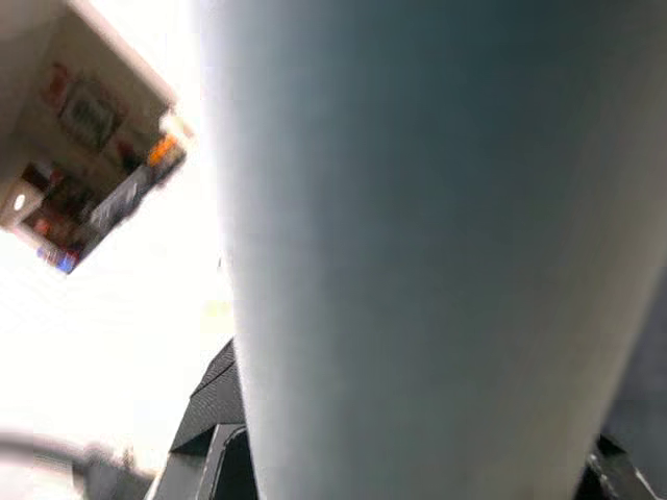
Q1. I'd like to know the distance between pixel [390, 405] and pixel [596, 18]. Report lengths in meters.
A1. Around 0.045 meters, point to point.

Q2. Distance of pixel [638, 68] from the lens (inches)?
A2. That's 1.5 inches.

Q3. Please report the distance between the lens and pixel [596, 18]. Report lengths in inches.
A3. That's 1.4 inches.

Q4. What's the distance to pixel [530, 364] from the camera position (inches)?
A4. Its depth is about 1.9 inches.

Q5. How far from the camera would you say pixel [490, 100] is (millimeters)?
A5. Maybe 38 millimeters.

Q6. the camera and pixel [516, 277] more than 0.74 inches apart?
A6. Yes

